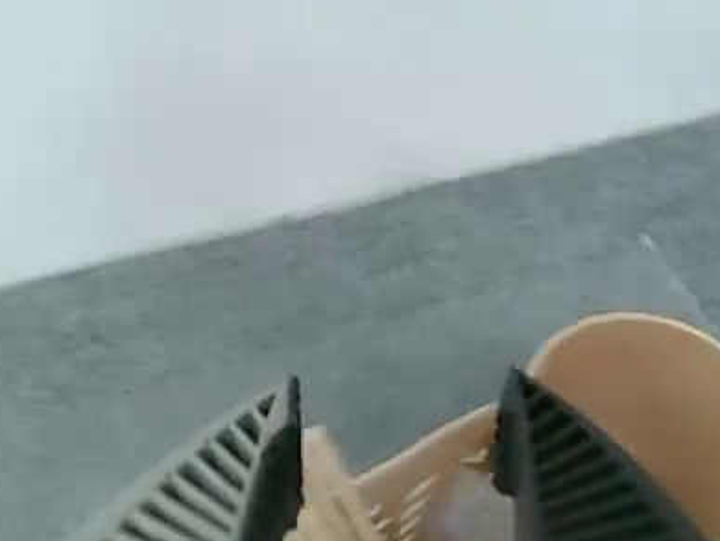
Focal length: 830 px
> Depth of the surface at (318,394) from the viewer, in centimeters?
44.4 centimeters or so.
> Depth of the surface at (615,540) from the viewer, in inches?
That's 3.6 inches.
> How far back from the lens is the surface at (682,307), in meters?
The depth is 0.512 meters.
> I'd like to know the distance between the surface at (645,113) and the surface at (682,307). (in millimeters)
About 161 millimeters.
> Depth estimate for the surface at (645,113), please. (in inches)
Maybe 23.6 inches.
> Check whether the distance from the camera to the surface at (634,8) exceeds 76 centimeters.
no
